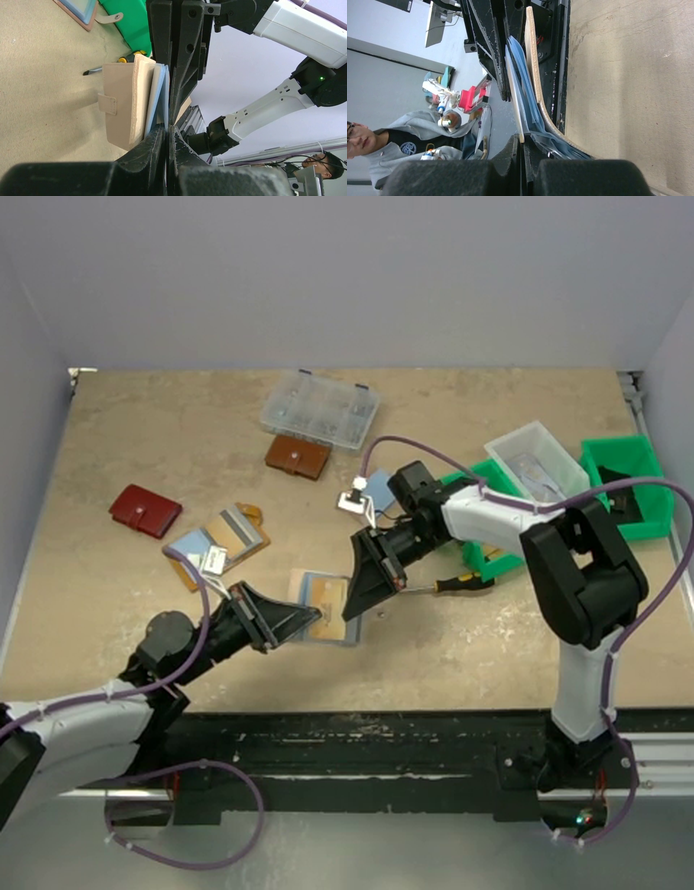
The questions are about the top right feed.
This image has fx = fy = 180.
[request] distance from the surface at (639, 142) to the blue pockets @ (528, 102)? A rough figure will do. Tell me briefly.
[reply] About 143 millimeters.
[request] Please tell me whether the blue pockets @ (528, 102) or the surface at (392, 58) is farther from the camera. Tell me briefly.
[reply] Looks like the surface at (392, 58).
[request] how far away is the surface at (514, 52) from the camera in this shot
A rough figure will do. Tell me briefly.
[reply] Roughly 118 millimeters.
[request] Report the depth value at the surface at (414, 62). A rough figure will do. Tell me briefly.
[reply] It's roughly 2616 millimeters from the lens.
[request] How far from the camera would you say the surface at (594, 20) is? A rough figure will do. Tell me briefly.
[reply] That's 291 millimeters.
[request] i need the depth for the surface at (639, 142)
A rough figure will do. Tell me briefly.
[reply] Estimated at 182 millimeters.
